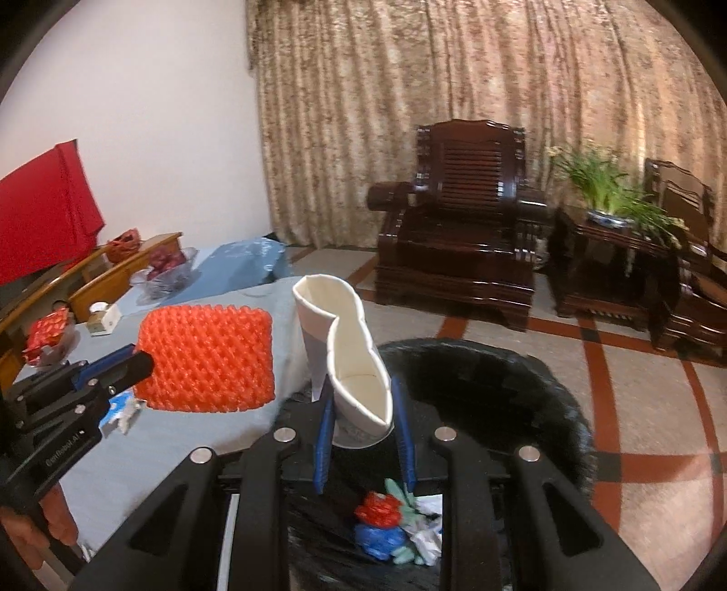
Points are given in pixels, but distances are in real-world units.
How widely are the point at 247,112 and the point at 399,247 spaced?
2.15 meters

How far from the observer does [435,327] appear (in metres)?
1.28

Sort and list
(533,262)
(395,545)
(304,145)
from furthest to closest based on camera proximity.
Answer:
1. (304,145)
2. (533,262)
3. (395,545)

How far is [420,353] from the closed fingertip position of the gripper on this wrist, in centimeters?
24.7

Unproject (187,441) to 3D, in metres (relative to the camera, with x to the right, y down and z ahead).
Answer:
(-0.231, 0.172, 0.283)

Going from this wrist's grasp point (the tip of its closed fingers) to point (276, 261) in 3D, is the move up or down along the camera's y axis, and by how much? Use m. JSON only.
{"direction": "up", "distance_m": 0.237}

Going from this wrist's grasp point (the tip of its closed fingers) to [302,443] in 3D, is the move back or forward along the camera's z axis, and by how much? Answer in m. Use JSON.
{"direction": "back", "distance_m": 0.055}

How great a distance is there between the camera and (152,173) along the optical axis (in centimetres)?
140.0

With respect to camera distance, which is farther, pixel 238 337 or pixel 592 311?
pixel 592 311

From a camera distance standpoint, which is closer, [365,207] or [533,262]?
[533,262]

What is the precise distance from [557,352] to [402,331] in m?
0.74

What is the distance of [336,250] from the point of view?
7.938 ft

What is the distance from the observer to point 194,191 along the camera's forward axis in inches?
69.94

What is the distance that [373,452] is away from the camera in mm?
396

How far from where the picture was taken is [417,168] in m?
1.61

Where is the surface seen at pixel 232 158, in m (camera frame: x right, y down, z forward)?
(-1.175, -1.352, 2.030)

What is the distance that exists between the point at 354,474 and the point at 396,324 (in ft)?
3.33

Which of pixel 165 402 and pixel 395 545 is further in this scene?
pixel 395 545

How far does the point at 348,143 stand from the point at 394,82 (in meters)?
0.65

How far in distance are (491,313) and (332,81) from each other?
211.8cm

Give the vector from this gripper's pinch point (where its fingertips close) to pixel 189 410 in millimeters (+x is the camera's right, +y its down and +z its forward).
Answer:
(-111, 27, 14)

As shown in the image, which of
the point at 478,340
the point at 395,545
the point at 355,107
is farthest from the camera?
the point at 355,107

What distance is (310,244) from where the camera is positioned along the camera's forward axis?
2.60 meters

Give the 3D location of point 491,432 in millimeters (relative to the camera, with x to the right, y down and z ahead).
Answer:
(178, 170, 333)

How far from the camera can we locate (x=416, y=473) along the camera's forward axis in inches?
2.47

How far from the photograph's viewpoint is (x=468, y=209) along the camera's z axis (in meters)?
1.55

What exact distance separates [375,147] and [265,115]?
4.040ft
